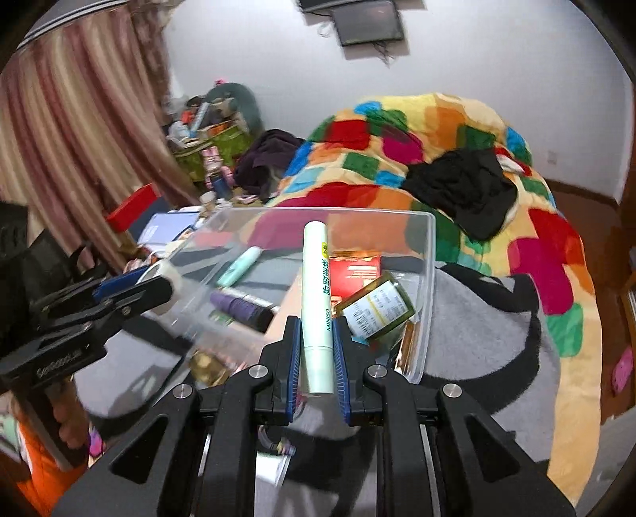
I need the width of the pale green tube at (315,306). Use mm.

~15mm.

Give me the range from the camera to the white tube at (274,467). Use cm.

~12.4cm.

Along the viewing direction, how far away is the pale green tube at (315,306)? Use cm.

~12.0cm.

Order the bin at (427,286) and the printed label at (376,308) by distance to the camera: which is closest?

The bin.

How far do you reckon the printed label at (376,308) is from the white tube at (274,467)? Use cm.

~13.7cm.

